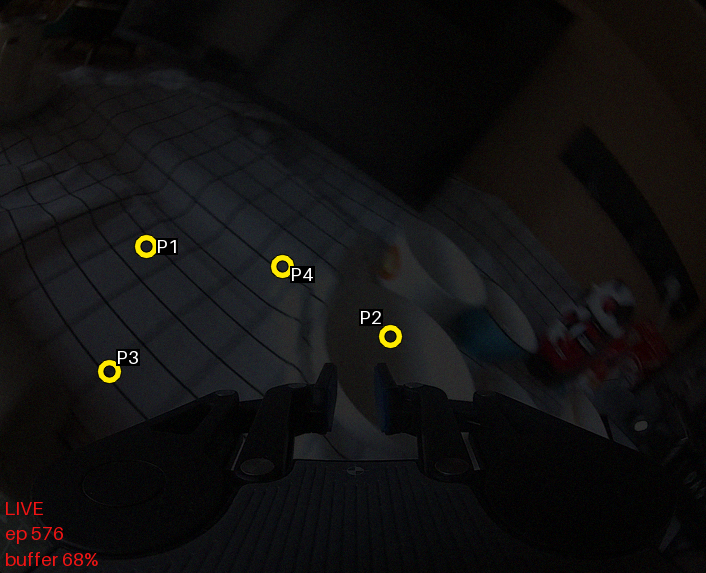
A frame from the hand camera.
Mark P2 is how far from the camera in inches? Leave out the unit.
12.9
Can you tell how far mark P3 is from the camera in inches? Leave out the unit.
6.9
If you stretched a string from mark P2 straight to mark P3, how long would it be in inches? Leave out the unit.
10.1
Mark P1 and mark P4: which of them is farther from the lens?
mark P4
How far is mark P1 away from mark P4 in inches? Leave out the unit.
5.5
